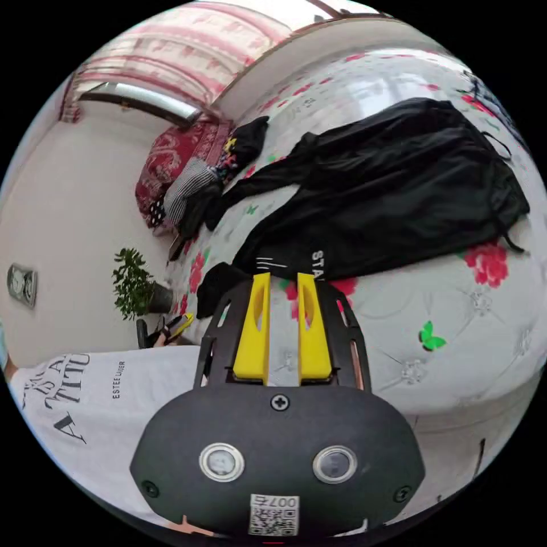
distance camera the spot at pixel column 297, row 162
Roughly is fine.
Answer:
approx. 17 in
How far is the spot at pixel column 135, row 288 from me, looking through this camera? Roughly is fine.
Answer:
approx. 40 in
Measure the spot at pixel column 203, row 174 to the spot at pixel column 234, row 250, straight line. Roughly is fine.
Answer:
approx. 26 in
